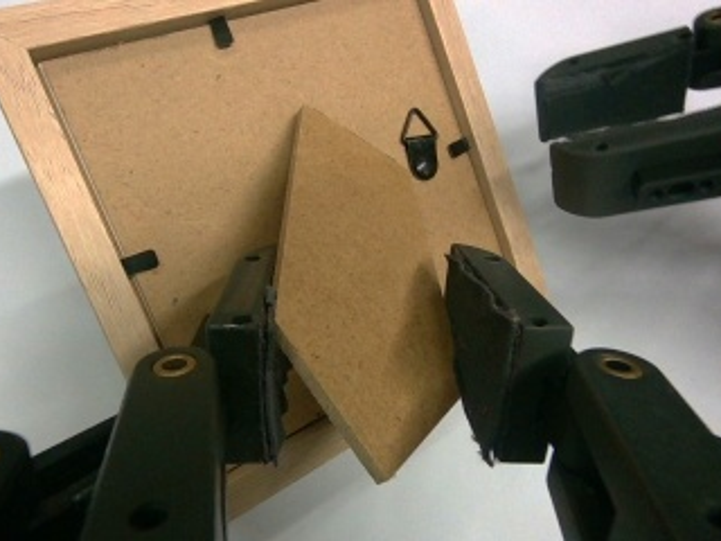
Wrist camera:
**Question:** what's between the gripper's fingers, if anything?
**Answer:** the frame's brown stand

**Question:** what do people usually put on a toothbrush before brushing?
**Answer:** toothpaste

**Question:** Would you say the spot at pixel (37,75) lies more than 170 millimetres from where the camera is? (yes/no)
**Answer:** No

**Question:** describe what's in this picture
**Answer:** a black robot gripper is around the brown stand on the back of a light wood picture frame lying on a white surface, with another black gripper at the upper right.

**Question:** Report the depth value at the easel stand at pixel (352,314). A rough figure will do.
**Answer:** 87 millimetres

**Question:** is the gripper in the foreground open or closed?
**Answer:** partly open

